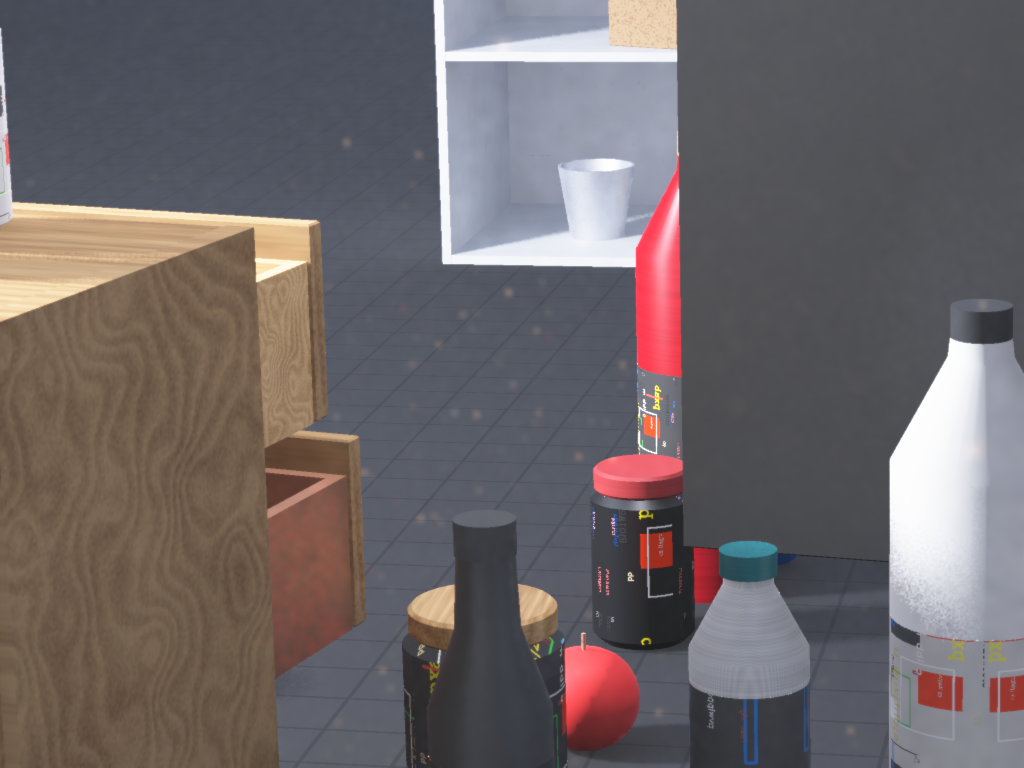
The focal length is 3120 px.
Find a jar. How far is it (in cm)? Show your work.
Location: (640, 554)
Endpoints: (640, 454), (644, 649)
Apparent size = √((644 - 640)² + (649 - 454)²) = 195 px
Real size ≈ 12.5 cm
Depth = focal length · real size / apparent size = 3120 · 12.5 / 195 = 200.0 cm
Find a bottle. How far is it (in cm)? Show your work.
Location: (749, 670)
Endpoints: (689, 654), (809, 654)
Apparent size = 809 - 689 = 120 px
Real size ≈ 6.1 cm
Depth = focal length · real size / apparent size = 3120 · 6.1 / 120 = 158.6 cm
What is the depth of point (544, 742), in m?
1.468
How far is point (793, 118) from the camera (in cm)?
165.6
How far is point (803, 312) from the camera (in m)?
1.679
